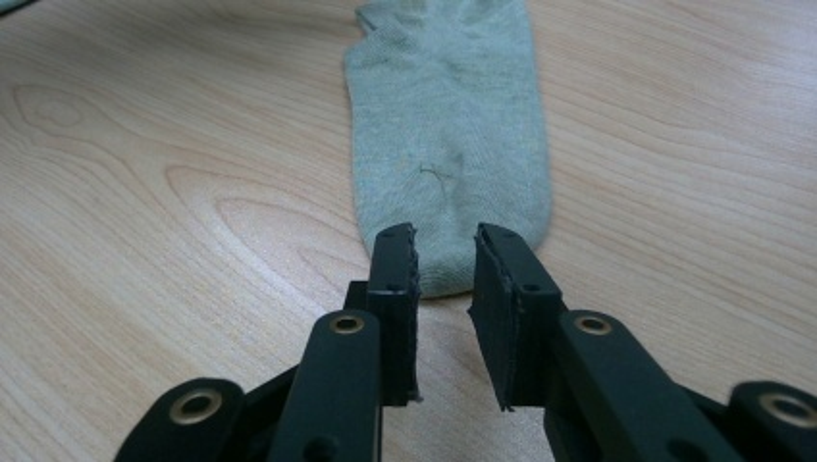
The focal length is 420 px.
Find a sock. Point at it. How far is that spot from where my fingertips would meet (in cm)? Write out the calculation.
Where the fingertips would meet: pixel (440, 255), depth ~ 11.2 cm
Sock: pixel (449, 143), depth ~ 16.5 cm
Forward = object depth - fingertip depth = 16.5 - 11.2 = 5.3 cm
Right of the fingertips ~ 0.8 cm
Down from the fingertips ~ -4.1 cm
Total distance = sqrt(forward**2 + right**2 + down**2) = sqrt(5.3**2 + 0.8**2 + (-4.1)**2) = 6.7 cm
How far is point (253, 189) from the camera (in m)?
0.155
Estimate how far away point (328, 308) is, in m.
0.129
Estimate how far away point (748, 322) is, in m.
0.125
